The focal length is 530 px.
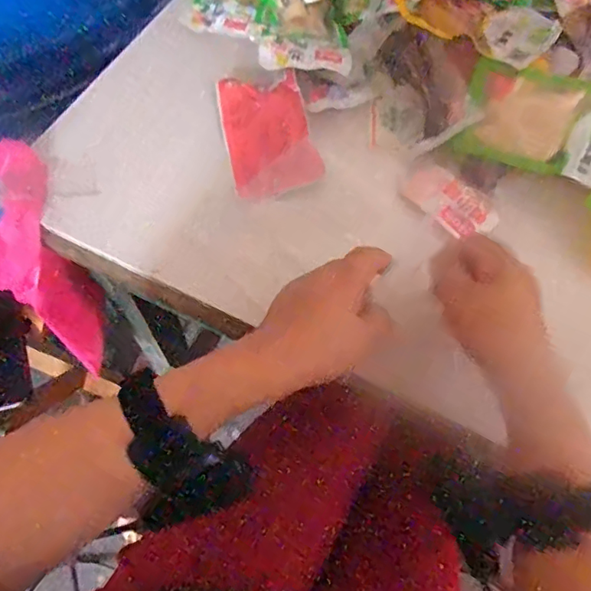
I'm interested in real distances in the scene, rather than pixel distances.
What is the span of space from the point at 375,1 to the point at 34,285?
391 mm

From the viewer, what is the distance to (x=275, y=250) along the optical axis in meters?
0.43

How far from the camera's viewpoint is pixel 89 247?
16.23 inches

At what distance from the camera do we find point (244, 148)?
1.485 feet

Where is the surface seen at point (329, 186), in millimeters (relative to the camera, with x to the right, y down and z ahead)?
(28, -91, 443)

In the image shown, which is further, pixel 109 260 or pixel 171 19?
pixel 171 19

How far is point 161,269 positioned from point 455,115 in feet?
0.89

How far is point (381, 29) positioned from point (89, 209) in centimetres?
30.5

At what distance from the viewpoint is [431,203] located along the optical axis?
1.418ft

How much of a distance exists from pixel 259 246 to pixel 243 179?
59mm

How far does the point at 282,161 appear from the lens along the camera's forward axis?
44.8cm

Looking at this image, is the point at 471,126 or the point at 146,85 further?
the point at 146,85

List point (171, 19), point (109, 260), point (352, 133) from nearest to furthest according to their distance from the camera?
point (109, 260), point (352, 133), point (171, 19)

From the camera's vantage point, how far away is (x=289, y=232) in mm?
434

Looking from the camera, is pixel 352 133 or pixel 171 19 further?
pixel 171 19

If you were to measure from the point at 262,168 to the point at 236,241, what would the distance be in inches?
2.66

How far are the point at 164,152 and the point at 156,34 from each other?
149mm

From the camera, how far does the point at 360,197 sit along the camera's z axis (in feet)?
1.44

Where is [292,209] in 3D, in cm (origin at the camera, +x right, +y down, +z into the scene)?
(-0.2, -7.1, 43.7)

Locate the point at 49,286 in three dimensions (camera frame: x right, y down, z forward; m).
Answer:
(-0.210, -0.008, 0.453)

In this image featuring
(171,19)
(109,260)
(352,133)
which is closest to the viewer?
(109,260)

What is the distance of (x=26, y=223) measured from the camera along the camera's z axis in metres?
0.44

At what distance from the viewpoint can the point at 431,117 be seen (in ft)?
1.48
